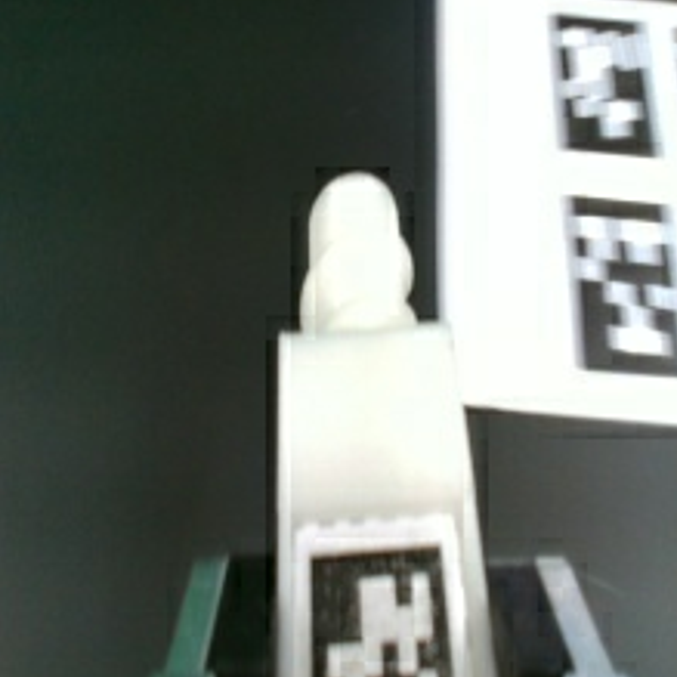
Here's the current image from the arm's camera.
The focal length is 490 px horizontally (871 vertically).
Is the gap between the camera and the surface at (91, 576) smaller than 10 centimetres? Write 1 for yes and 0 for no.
0
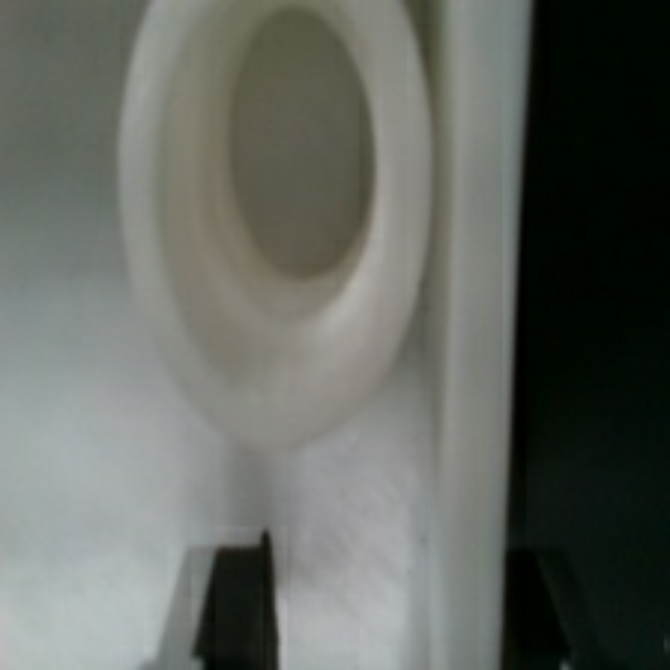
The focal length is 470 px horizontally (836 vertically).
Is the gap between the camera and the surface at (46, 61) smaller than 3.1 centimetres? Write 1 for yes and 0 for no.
0
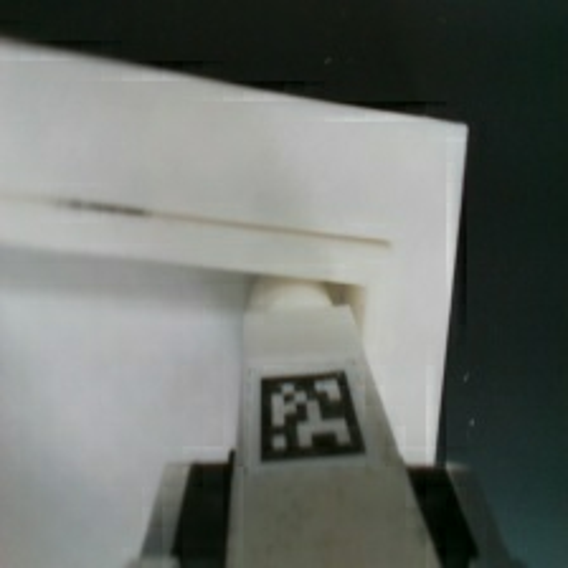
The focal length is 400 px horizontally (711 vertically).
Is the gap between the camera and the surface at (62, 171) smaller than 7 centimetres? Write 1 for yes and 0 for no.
0
